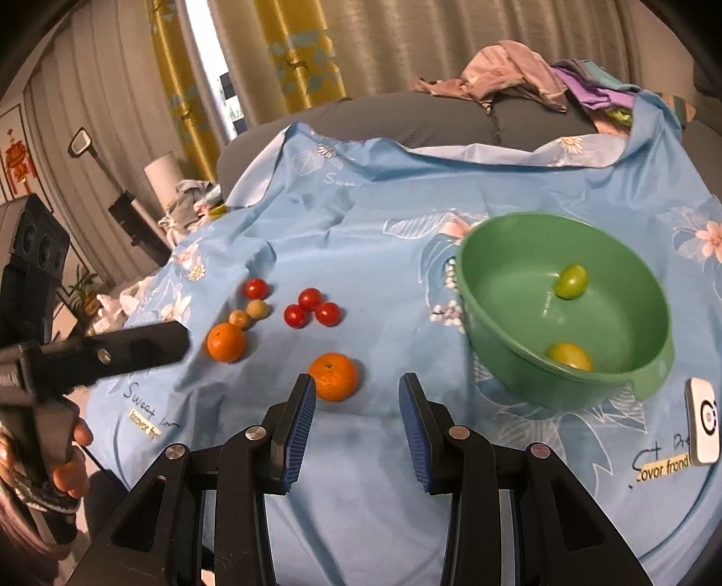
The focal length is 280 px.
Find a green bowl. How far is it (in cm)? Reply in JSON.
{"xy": [510, 261], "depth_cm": 26.8}
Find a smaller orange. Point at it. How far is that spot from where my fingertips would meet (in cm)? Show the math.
Where the fingertips would meet: at (361, 385), depth ≈ 12.9 cm
Smaller orange: at (334, 373), depth ≈ 21.7 cm
Ahead = object depth - fingertip depth = 21.7 - 12.9 = 8.8 cm
Right of the fingertips ≈ -2.1 cm
Down from the fingertips ≈ 1.5 cm
Distance = sqrt(ahead^2 + right^2 + down^2) = sqrt(8.8^2 + (-2.1)^2 + 1.5^2) = 9.2 cm
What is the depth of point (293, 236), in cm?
41.0
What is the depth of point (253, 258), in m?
0.39
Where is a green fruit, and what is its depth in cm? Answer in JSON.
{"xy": [572, 279], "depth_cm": 22.5}
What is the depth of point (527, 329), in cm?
23.1
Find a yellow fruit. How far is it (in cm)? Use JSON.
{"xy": [256, 308], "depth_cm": 32.6}
